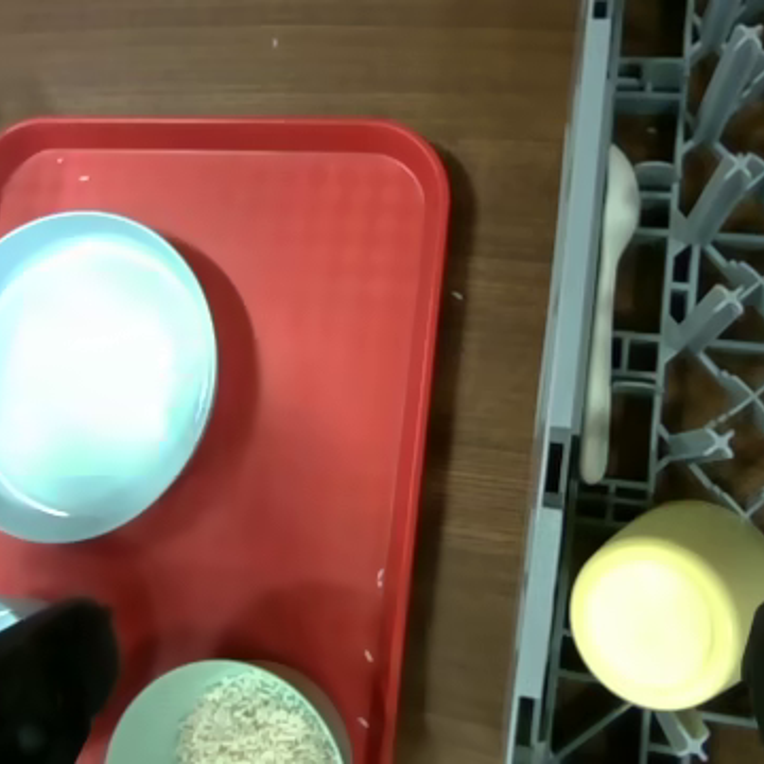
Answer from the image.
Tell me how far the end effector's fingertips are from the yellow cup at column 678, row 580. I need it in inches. About 6.4 in from the yellow cup at column 678, row 580.
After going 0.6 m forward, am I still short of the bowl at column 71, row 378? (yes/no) no
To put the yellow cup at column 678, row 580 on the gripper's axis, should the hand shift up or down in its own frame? You'd move down.
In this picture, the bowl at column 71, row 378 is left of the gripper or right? Easy: left.
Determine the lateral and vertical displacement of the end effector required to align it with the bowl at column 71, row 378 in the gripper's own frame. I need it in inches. You'd move 8.1 in to the left and 3.6 in down.
